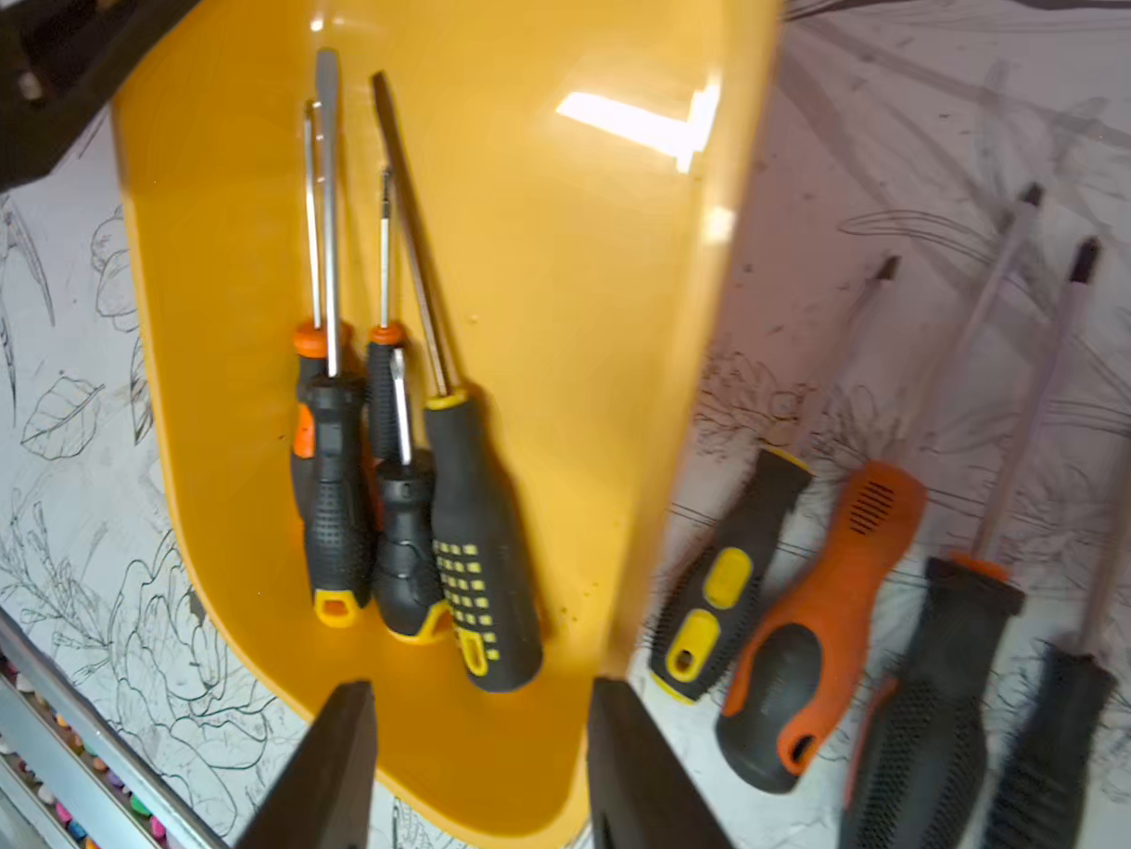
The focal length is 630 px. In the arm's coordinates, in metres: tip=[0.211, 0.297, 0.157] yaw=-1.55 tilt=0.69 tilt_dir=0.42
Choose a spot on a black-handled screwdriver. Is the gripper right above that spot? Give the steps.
Black-handled screwdriver: at (336, 531)
Spot straight below the gripper: (591, 591)
Gap right in the image ≈ -0.085 m
Gap up in the image ≈ 0.017 m
Image right, in the arm's axes = (cos(yaw), sin(yaw)) = (cos(-1.55), sin(-1.55)) = (0.021, -1.000)
Image up, in the arm's axes = (-sin(yaw), cos(yaw)) = (1.000, 0.021)
Move = gap right · image right + gap up · image up = -0.085 · (0.021, -1.000) + 0.017 · (1.000, 0.021) = (0.015, 0.085) m
New position = tip + move = (0.211, 0.297) + (0.015, 0.085) = (0.226, 0.382) m
Length of the move = √(0.015² + 0.085²) = 0.086 m
Lined up (within 0.02 m)? 0.086 ≥ 0.02, so no
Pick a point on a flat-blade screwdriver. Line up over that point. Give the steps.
Flat-blade screwdriver: at (923, 755)
Spot straight below the gripper: (591, 591)
Gap right in the image ≈ 0.091 m
Gap up in the image ≈ -0.037 m
Image right, in the arm's axes = (cos(yaw), sin(yaw)) = (cos(-1.55), sin(-1.55)) = (0.021, -1.000)
Image up, in the arm's axes = (-sin(yaw), cos(yaw)) = (1.000, 0.021)
Move = gap right · image right + gap up · image up = 0.091 · (0.021, -1.000) + (-0.037) · (1.000, 0.021) = (-0.035, -0.092) m
New position = tip + move = (0.211, 0.297) + (-0.035, -0.092) = (0.176, 0.205) m
Length of the move = √((-0.035)² + (-0.092)²) = 0.098 m
Lined up before moving (within 0.02 m)? 0.098 ≥ 0.02, so no
